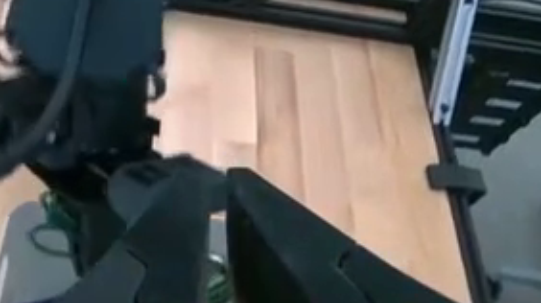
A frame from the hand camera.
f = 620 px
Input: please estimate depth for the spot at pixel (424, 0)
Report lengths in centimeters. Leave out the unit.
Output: 72.2
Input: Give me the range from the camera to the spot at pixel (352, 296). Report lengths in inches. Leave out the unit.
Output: 2.6
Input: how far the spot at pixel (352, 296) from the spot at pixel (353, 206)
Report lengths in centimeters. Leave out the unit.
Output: 56.8
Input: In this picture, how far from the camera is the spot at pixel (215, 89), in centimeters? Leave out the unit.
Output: 65.2
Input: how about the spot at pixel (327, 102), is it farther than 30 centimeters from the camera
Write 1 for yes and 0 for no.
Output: 1
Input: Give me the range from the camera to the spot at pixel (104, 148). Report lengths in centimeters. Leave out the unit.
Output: 29.7
